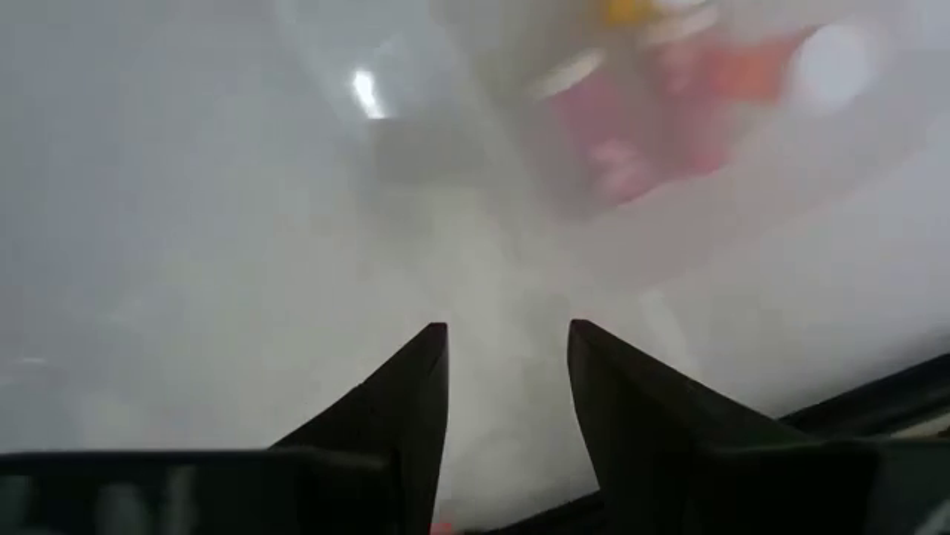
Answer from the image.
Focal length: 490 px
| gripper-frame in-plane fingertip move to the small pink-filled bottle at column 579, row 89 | right: 3.6 cm, up: 5.3 cm |
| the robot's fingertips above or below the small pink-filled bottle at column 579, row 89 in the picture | below |
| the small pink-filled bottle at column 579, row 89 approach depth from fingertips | 12.8 cm |
